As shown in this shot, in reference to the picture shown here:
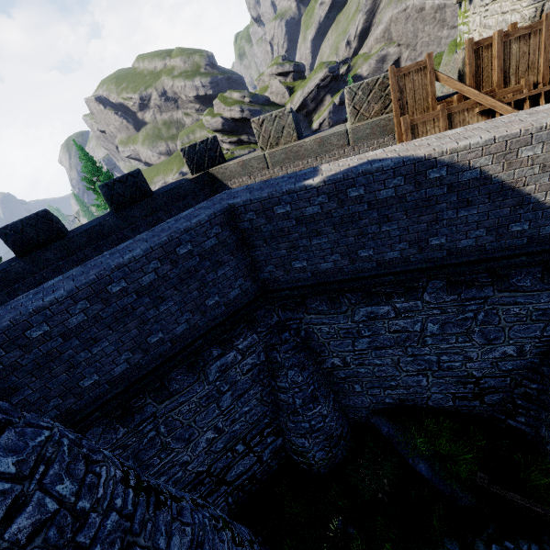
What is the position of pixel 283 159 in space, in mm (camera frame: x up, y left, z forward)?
(3848, -266, 9729)

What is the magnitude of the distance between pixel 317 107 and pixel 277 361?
205 feet

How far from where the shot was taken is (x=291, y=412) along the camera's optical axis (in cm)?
1007

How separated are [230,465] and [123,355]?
644 centimetres

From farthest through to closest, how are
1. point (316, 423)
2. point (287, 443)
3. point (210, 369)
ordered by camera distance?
point (287, 443)
point (316, 423)
point (210, 369)

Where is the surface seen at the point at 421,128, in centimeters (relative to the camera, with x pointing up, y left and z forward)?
(402, -401, 806)

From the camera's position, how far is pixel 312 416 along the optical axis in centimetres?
1004

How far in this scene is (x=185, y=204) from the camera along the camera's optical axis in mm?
10237

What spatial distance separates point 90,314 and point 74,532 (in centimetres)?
341

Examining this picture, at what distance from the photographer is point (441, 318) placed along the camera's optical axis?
8.28 meters

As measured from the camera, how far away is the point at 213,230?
21.6 feet

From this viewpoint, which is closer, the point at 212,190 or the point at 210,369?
the point at 210,369

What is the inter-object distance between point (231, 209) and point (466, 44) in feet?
24.1

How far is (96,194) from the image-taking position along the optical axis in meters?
36.5

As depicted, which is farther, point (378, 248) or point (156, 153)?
point (156, 153)

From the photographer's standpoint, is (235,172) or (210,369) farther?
(235,172)

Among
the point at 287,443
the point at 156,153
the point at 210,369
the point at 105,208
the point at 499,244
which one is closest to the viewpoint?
the point at 499,244

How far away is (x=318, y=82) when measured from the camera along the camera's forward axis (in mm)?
56026

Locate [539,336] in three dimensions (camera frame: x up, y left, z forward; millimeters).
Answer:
(-1671, -7191, 8151)

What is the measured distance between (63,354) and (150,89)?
89296 mm

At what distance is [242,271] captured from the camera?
739cm

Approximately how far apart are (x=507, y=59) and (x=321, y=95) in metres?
58.8

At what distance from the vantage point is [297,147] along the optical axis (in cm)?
944
